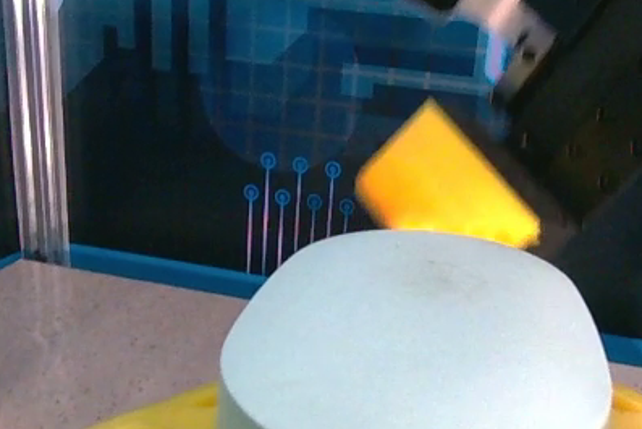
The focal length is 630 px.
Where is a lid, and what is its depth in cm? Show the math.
Pixel: (416, 384)
Edge pixels: (223, 396), (610, 396)
Apparent size = 610 - 223 = 387 px
True size ~ 3.5 cm
Depth = focal length * true size / apparent size = 630 * 3.5 / 387 = 5.7 cm
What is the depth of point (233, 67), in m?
0.667
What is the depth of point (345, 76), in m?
0.647
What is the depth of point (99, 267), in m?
0.749
